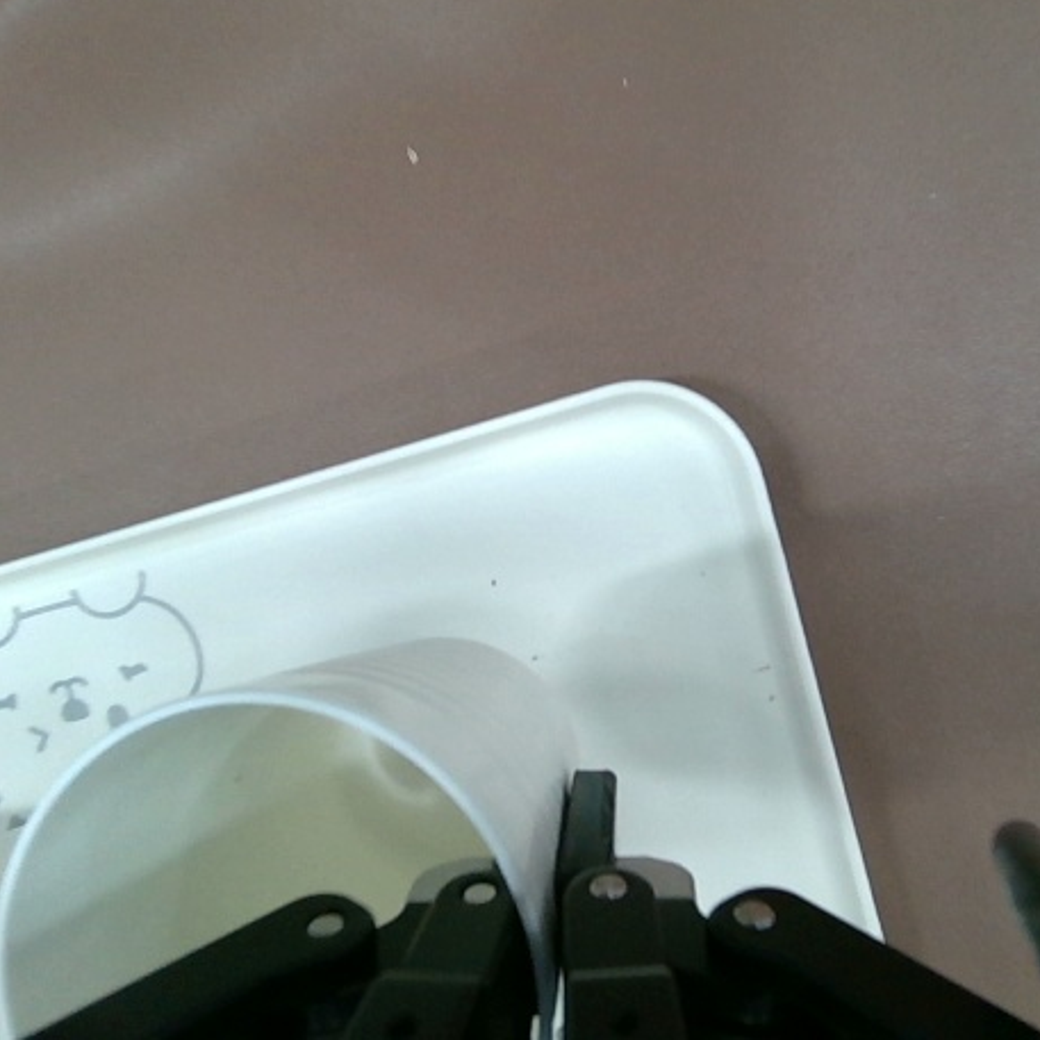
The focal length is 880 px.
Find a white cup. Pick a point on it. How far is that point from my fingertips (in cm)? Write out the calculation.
Where the fingertips would meet: at (564, 818), depth: about 16.4 cm
White cup: at (347, 777), depth: about 19.4 cm
Forward = object depth - fingertip depth = 19.4 - 16.4 = 3.0 cm
Right of the fingertips: about -5.0 cm
Down from the fingertips: about 0.2 cm
Straight-line distance = sqrt(forward^2 + right^2 + down^2) = sqrt(3.0^2 + (-5.0)^2 + 0.2^2) = 5.8 cm
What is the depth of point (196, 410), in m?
0.28
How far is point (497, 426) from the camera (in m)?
0.25
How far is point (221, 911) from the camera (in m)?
0.16
